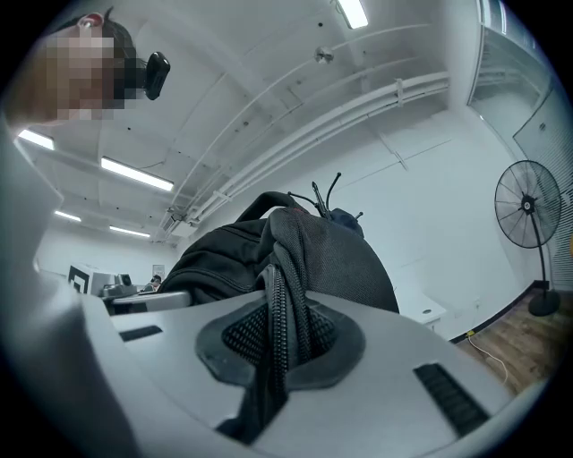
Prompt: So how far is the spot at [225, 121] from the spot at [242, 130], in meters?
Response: My estimate is 0.34 m.

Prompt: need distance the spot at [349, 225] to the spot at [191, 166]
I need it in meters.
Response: roughly 3.13 m

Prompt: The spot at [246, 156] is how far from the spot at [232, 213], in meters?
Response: ~1.23 m

